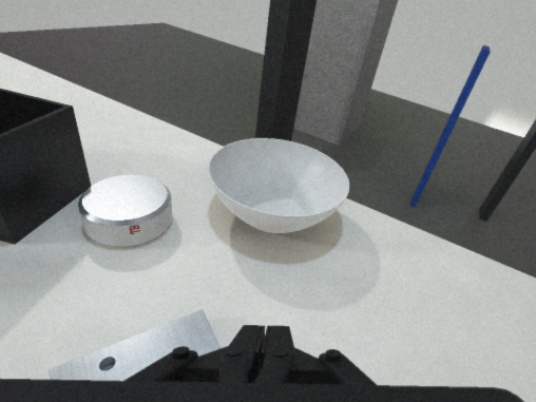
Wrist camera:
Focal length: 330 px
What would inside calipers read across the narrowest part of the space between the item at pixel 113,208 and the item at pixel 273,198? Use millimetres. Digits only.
46
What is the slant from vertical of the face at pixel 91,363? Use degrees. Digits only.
90
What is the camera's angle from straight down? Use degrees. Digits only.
53
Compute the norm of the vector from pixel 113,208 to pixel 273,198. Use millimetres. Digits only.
185
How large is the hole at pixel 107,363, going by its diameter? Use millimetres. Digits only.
10
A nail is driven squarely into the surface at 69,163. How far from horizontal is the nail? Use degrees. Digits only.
0
